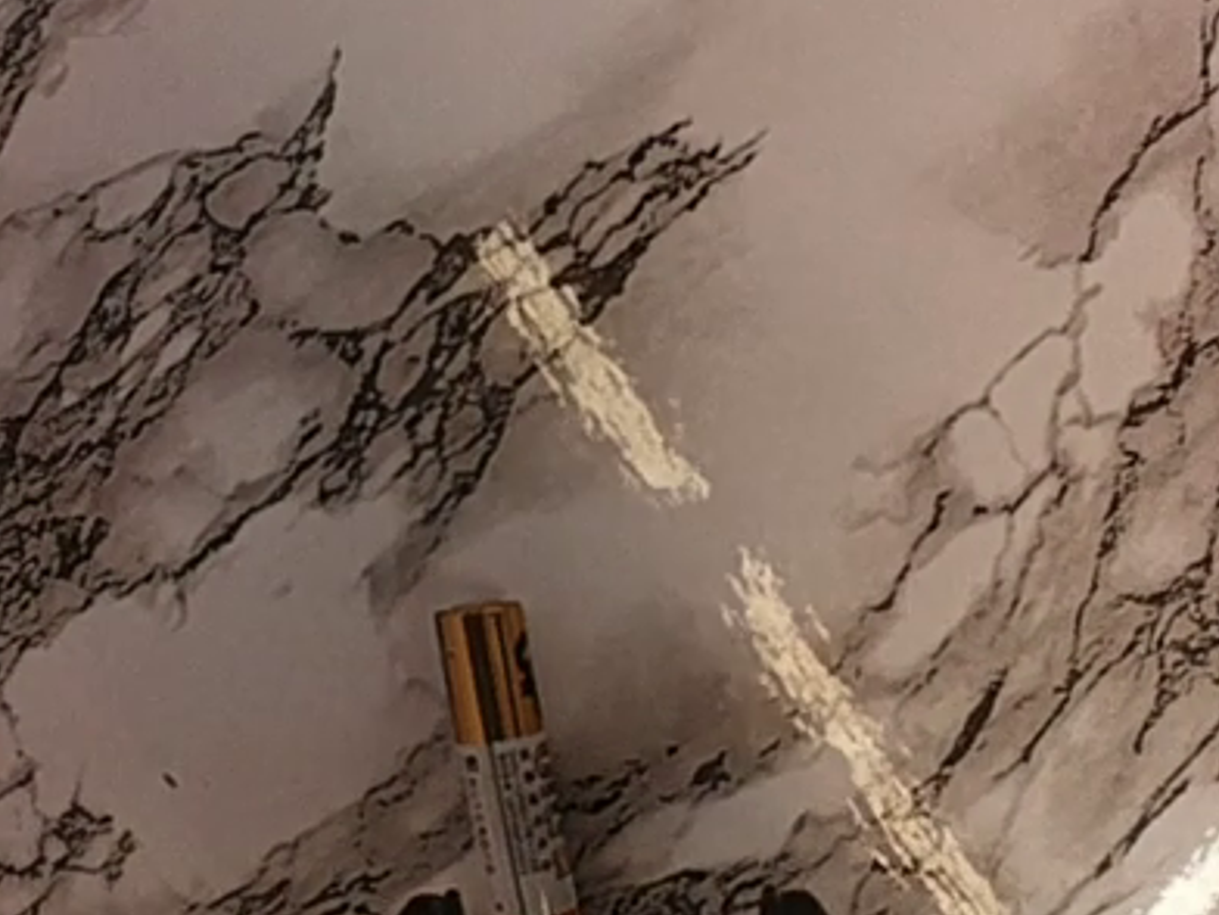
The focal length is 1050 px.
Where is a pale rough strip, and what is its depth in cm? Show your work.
Location: (542, 312)
Opposite edges: (483, 234), (678, 500)
Size in pixels = √((678 - 483)² + (500 - 234)²) = 330 px
Actual size ≈ 4.1 cm
Depth = focal length × actual size / size in pixels = 1050 × 4.1 / 330 = 13.0 cm
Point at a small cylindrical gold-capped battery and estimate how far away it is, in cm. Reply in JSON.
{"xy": [489, 667], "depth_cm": 11.5}
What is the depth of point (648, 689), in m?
0.122
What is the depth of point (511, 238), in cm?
13.2
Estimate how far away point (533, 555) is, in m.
0.125
